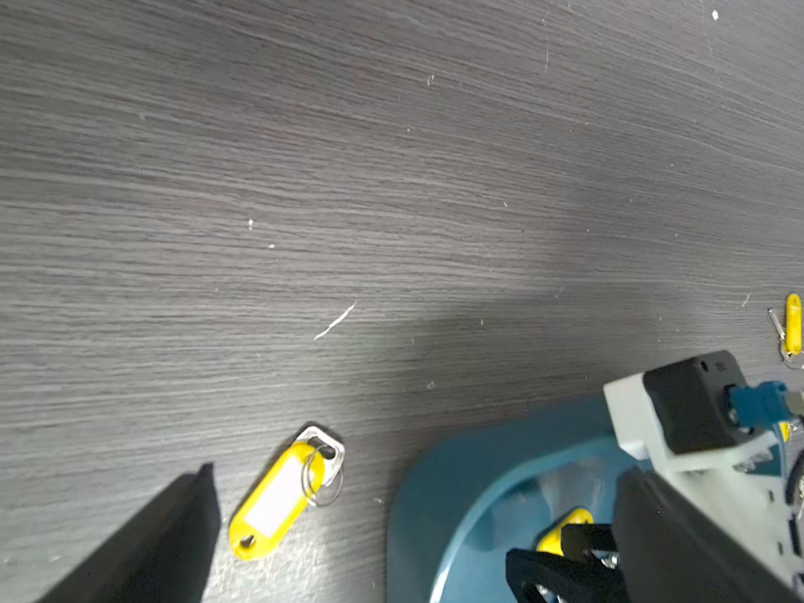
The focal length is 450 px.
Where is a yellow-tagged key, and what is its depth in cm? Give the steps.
Location: (281, 497)
Edges: (262, 477), (302, 512)
Span in the image = sqrt((302 - 262)^2 + (512 - 477)^2) = 53 px
True span ≈ 2.3 cm
Depth = focal length * true span / span in the image = 450 * 2.3 / 53 = 19.5 cm
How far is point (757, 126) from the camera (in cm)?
38.5
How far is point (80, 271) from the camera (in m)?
0.17
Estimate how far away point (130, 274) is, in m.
0.18
